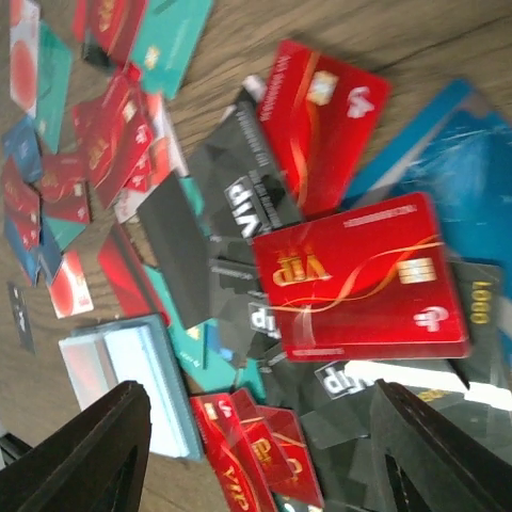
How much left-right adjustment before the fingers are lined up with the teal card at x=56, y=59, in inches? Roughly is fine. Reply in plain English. That's 6 in left.
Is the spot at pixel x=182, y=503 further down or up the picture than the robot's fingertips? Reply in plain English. The spot at pixel x=182, y=503 is further down in the picture.
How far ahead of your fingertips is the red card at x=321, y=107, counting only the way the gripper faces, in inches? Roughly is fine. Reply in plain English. 4 in.
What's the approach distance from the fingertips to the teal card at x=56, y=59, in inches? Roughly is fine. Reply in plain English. The teal card at x=56, y=59 is 10 in ahead.
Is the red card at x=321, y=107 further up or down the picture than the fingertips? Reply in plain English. In the picture, the red card at x=321, y=107 appears further up.
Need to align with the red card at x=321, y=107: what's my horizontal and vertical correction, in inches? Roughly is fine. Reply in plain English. Translate 1 in right and 2 in up.
